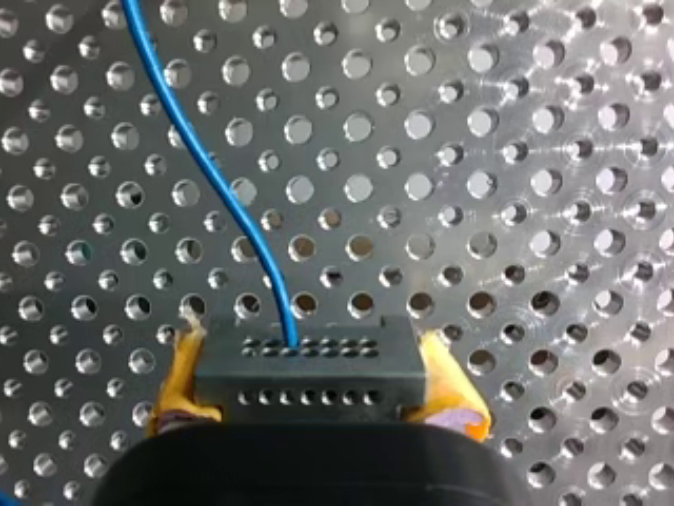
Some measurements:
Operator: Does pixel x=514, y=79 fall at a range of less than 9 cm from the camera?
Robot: no
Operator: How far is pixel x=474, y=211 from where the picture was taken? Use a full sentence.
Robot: Pixel x=474, y=211 is at a depth of 21.4 cm.
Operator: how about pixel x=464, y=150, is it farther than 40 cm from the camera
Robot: no
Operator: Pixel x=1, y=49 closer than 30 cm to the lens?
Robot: yes
